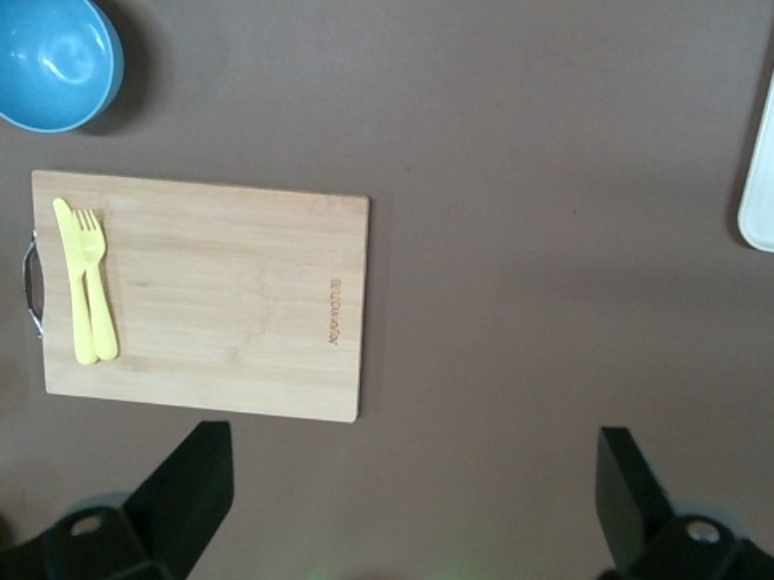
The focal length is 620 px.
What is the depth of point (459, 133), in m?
0.595
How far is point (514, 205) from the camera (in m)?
0.609
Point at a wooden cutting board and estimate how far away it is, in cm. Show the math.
Pixel: (234, 283)
Edge pixels: (43, 284), (362, 309)
Apparent size = √((362 − 43)² + (309 − 284)²) = 320 px
True size ≈ 32.7 cm
Depth = focal length × true size ÷ apparent size = 620 × 32.7 ÷ 320 = 63.4 cm
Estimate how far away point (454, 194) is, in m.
0.608
